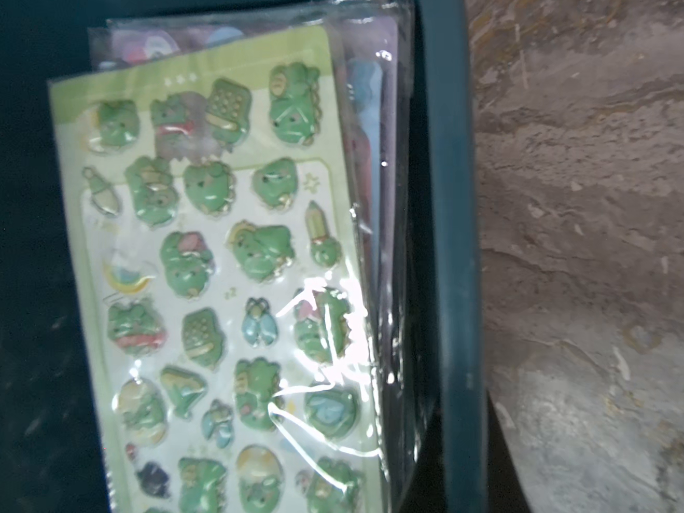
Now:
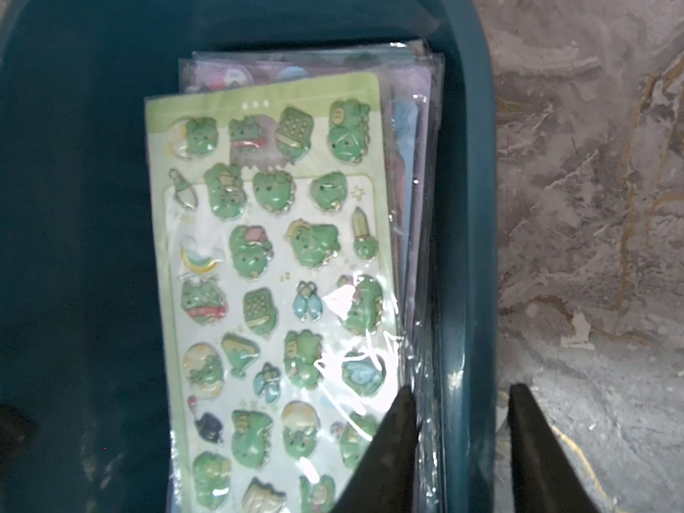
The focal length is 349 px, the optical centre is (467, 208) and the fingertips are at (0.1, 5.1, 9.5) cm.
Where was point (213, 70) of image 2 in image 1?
[130, 39]
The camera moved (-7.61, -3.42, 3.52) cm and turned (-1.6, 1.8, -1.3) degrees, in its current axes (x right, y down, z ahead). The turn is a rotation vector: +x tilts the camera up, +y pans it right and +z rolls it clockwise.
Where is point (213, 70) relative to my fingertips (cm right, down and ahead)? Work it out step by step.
Match in image 1: (130, 39)
Lens distortion: small
With the camera's turn undone = (130, 39) rotated by (1.6, -1.8, 1.3) degrees = (107, 13)
Shift in x = 107 − 213 = -106 px
Pixels from centre = 107 − 467 = -360 px
Depth = (focal length × move right − pixels from centre × move ahead) ÷ shift = (349 × (-7.61) − (-360) × 3.52) ÷ (-106) = (-2655.89 − (-1267.2)) ÷ (-106) = -1388.69 ÷ (-106) = 13.1 cm
Right of the camera ≈ -9.6 cm
Down from the camera ≈ -4.8 cm
From the fingertips = (right, down, depth) − fingertips = (-9.6, -4.8, 13.1) − (0.1, 5.1, 9.5) = (-9.7, -9.9, 3.6) cm
Between the fingers? no
